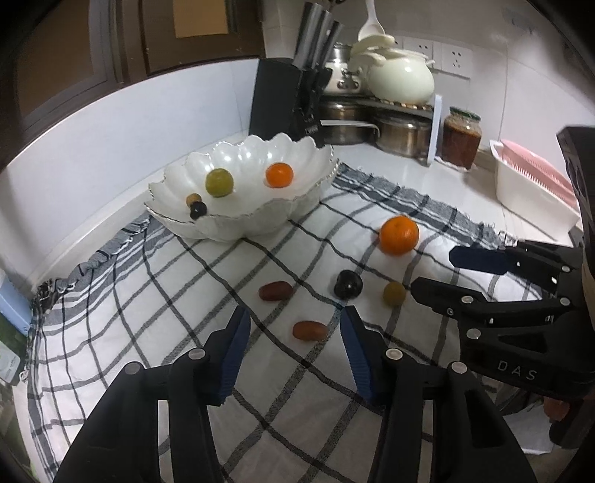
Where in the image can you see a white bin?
[532, 193]

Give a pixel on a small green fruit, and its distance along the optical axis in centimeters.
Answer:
(394, 294), 19.2 centimeters

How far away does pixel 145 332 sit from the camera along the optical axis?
0.637 feet

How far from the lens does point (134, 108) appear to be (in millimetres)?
266

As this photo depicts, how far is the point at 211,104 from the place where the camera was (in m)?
0.391

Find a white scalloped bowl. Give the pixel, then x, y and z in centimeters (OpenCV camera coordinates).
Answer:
[298,208], at (0.3, -5.0, 25.5)

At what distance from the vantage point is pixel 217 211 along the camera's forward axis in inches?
12.85

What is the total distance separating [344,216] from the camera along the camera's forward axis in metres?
0.304

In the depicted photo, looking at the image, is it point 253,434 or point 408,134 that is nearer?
point 253,434

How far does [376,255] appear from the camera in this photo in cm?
24.8

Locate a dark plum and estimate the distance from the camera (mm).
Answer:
(348, 284), 200 mm

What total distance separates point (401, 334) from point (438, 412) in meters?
0.132

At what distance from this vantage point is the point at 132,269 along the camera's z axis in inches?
10.31

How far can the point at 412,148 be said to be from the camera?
44.5 centimetres

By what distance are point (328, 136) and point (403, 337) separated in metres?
0.497

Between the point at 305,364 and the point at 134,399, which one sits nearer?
the point at 134,399

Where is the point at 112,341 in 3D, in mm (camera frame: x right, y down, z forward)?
(-206, 100, 183)

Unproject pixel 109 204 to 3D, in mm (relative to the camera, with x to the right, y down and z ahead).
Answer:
(-337, -87, 307)

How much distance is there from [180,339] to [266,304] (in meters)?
0.094

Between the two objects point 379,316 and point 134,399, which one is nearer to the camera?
point 134,399

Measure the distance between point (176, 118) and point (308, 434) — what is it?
511mm
